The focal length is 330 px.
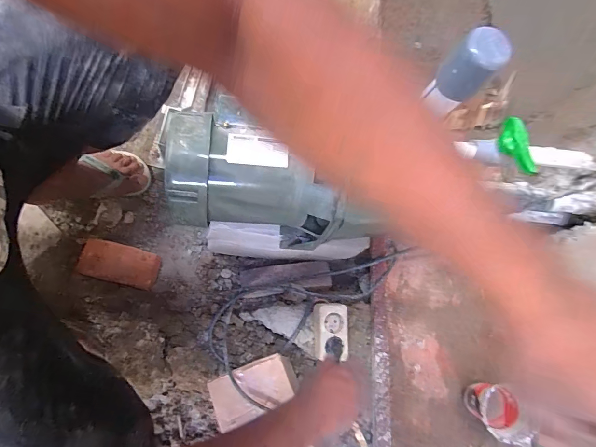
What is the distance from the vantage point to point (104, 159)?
0.738m

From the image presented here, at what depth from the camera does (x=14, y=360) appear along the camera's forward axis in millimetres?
358

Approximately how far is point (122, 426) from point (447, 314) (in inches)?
23.70

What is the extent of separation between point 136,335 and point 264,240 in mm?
313

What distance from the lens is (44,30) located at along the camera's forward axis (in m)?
0.373

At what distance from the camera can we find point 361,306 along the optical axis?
0.688 meters

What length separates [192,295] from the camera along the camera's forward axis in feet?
2.368

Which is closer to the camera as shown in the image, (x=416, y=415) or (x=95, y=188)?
(x=416, y=415)

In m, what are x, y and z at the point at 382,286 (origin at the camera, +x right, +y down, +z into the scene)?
(0.173, 0.130, 0.683)

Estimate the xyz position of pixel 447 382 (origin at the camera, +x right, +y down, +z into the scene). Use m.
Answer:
(0.295, 0.315, 0.651)

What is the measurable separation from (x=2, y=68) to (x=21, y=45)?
0.036 m

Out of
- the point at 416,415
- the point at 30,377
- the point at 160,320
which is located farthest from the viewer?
the point at 160,320

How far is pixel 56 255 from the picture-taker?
28.96 inches

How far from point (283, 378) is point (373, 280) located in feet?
0.871

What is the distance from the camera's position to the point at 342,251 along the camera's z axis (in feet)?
2.109

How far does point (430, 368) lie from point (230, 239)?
46.8cm

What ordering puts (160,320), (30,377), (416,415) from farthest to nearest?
1. (160,320)
2. (416,415)
3. (30,377)

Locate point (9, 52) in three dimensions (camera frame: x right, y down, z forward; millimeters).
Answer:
(-322, -189, 375)

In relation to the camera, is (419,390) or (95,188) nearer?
(419,390)

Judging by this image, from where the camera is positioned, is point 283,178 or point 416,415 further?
point 416,415

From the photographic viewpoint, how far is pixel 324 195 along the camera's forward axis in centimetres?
44.5

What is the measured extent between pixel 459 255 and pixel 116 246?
71.2cm

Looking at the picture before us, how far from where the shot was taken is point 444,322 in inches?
26.70
